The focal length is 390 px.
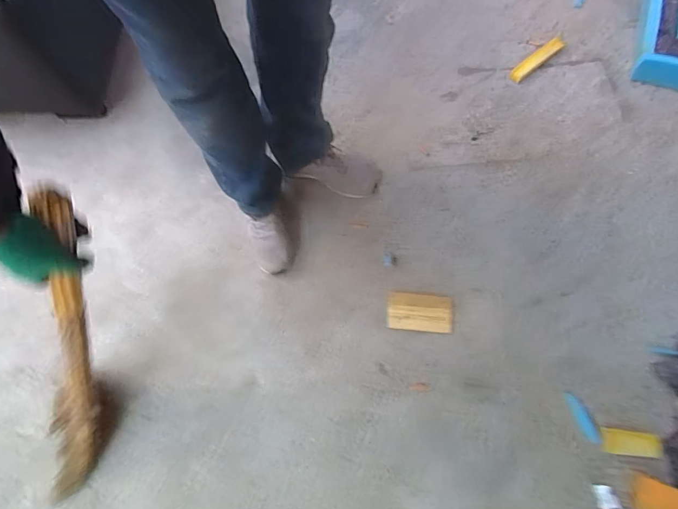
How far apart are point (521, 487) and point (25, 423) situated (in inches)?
39.62

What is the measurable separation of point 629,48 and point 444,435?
1.18 meters

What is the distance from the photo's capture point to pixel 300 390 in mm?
839

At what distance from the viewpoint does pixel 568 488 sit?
727 mm

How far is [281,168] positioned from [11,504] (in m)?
0.87

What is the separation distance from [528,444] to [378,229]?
21.75 inches

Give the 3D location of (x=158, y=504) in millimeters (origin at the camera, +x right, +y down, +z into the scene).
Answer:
(-355, 494, 778)

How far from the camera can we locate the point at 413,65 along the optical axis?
1.16 metres

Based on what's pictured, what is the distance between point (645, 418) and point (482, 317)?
0.34 m

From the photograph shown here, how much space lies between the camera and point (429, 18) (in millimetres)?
1197

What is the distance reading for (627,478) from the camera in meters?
0.71

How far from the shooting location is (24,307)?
0.88 meters

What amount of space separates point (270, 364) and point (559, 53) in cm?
117.2

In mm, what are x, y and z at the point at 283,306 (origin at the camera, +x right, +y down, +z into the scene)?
(-127, 120, 897)

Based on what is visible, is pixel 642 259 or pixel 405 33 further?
pixel 405 33

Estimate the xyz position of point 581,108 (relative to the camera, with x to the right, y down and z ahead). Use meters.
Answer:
(0.663, -0.400, 1.040)

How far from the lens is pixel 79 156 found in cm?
104.0

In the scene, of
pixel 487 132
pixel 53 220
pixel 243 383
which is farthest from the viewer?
pixel 487 132

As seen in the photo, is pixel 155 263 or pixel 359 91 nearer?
pixel 155 263

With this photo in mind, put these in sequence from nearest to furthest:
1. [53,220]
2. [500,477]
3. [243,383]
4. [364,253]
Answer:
[53,220] < [500,477] < [243,383] < [364,253]

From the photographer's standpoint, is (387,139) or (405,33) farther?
(405,33)

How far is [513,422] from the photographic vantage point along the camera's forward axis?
78.5cm

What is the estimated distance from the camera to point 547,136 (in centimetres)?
102.5
